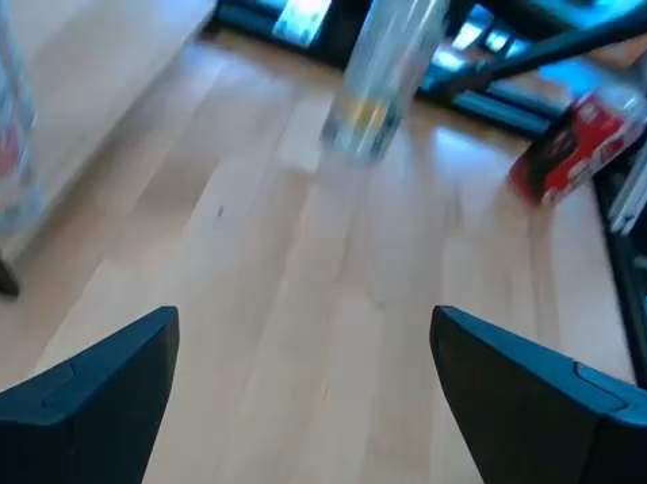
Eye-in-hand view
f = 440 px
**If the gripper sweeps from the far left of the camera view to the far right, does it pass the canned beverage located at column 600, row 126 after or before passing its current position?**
after

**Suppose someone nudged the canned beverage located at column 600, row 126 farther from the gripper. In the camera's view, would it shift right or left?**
right

